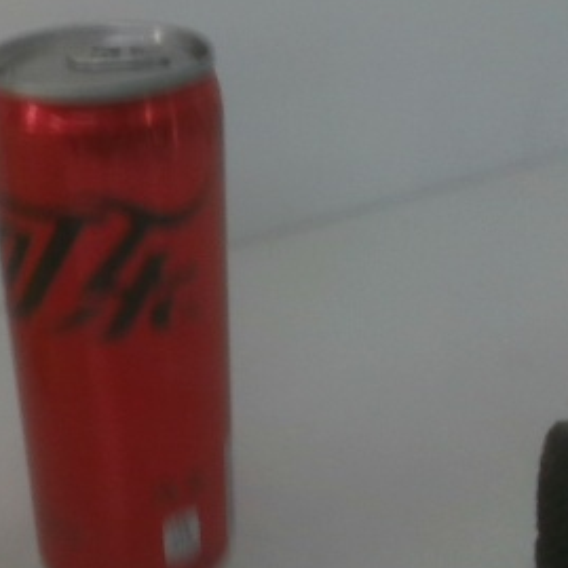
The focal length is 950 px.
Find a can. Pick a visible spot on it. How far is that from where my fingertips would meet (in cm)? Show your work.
Where the fingertips would meet: at (242, 507), depth ≈ 11.9 cm
Can: at (110, 300), depth ≈ 21.2 cm
Ahead = object depth - fingertip depth = 21.2 - 11.9 = 9.3 cm
Right of the fingertips ≈ -2.6 cm
Down from the fingertips ≈ -2.2 cm
Total distance = √(ahead² + right² + down²) = √(9.3² + (-2.6)² + (-2.2)²) = 9.9 cm
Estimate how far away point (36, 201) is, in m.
0.201
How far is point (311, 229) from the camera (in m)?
0.488
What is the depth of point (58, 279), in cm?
21.0
